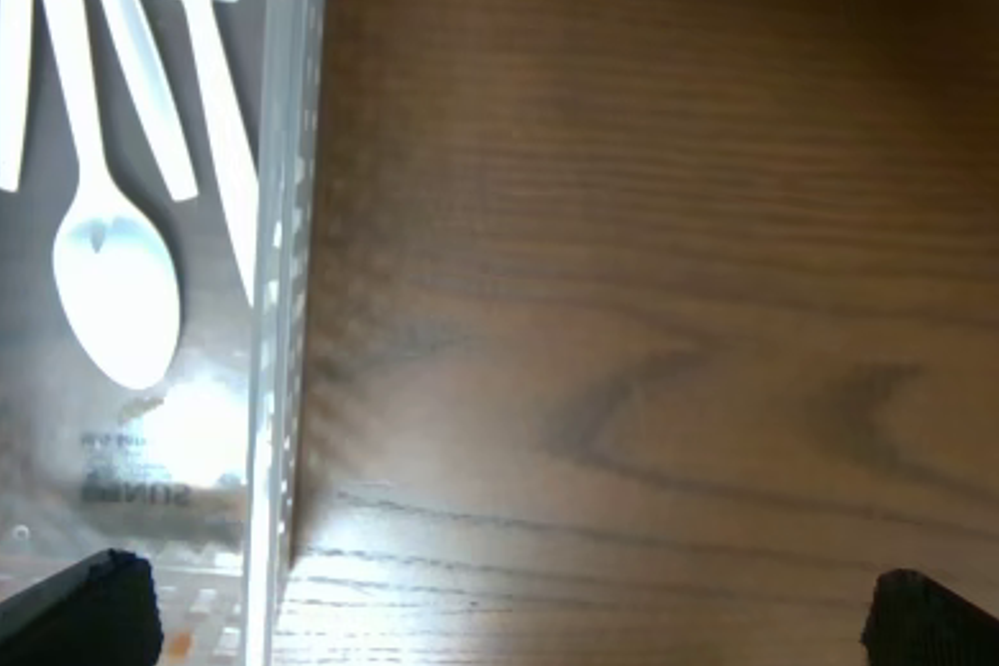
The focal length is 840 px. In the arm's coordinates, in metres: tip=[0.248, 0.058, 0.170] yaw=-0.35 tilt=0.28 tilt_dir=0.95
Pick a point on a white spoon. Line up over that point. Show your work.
White spoon: at (111, 257)
Where the gripper would land: (465, 339)
Gap right in the picture ≈ -0.110 m
Gap up in the picture ≈ 0.029 m
Picture right, in the arm's axes = (cos(yaw), sin(yaw)) = (cos(-0.35), sin(-0.35)) = (0.939, -0.343)
Picture up, in the arm's axes = (-sin(yaw), cos(yaw)) = (0.343, 0.939)
Move = gap right × picture right + gap up × picture up = -0.110 × (0.939, -0.343) + 0.029 × (0.343, 0.939) = (-0.093, 0.065) m
Goal = tip + move = (0.248, 0.058) + (-0.093, 0.065) = (0.155, 0.123) m
Distance to move = √((-0.093)² + 0.065²) = 0.113 m
Lined up before moving (within 0.02 m)? 0.113 ≥ 0.02, so no
